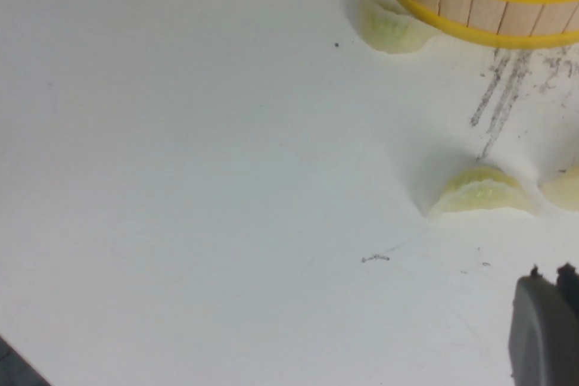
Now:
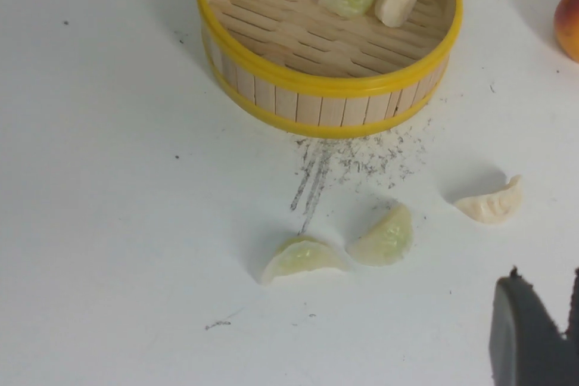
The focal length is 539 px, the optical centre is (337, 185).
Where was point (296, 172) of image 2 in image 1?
[482, 73]
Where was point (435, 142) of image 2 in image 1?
out of view
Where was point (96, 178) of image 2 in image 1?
[247, 69]
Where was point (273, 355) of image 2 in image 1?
[435, 305]
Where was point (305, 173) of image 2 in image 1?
[494, 75]
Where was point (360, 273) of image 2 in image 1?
[554, 218]
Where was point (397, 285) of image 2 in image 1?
out of view
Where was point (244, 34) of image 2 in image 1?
out of view
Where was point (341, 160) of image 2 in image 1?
[546, 58]
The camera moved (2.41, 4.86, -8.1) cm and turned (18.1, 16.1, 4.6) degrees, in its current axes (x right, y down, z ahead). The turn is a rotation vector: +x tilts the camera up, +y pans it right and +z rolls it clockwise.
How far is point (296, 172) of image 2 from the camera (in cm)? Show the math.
Match in image 1: (482, 73)
Lens distortion: small
With the camera's turn undone = (482, 73) rotated by (-18.1, -16.1, -4.6) degrees = (323, 242)
Parallax in y = 242 - 172 = 70 px
Pixels from centre = 242 - 185 = 57 px
Depth = (focal length * move down - pixels from centre * move ahead) / parallax = (539 * 4.86 - 57 * (-8.1)) / 70 = (2619.54 - (-461.7)) / 70 = 3081.24 / 70 = 44.0 cm
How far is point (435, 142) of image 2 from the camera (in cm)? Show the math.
Match in image 1: out of view, so can't triangulate
Depth ~ 46.3 cm
